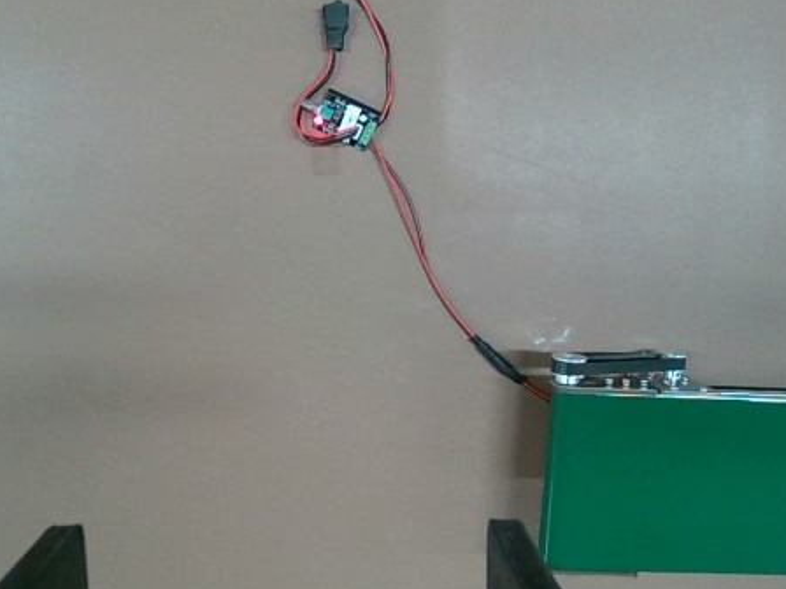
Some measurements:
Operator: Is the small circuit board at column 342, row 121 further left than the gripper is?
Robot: No.
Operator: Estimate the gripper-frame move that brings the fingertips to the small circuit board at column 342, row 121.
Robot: Right by 0.017 m; up by 0.158 m; forward by 0.413 m.
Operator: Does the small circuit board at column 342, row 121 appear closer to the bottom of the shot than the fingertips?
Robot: No.
